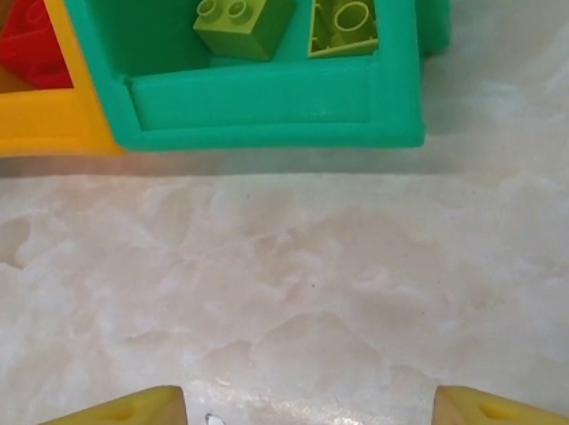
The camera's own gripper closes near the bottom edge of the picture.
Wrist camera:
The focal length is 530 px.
Aligning the claw with the green bin located at (268,108) in the gripper's own frame takes 1.3 cm left and 2.8 cm up.
Depth aside, aligning with the red lego located at (32,36) needs a move of 12.1 cm left and 4.3 cm up.
Only counting the approach direction, the green bin located at (268,108) is forward of the fingertip plane by 10.5 cm.
The along-axis distance from the fingertips to the red lego located at (32,36) works out to 17.3 cm.
